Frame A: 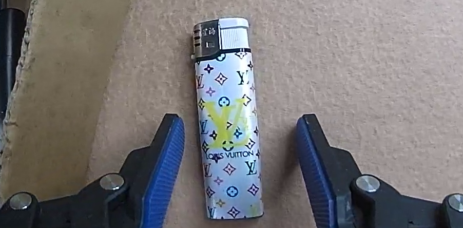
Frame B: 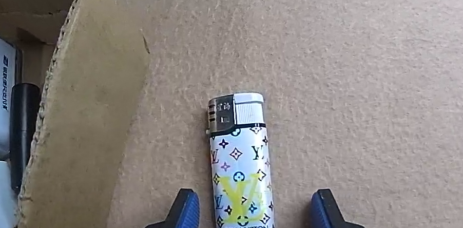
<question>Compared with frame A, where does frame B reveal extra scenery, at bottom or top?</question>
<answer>top</answer>
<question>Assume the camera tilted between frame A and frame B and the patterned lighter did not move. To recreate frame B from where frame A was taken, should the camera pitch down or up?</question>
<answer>up</answer>
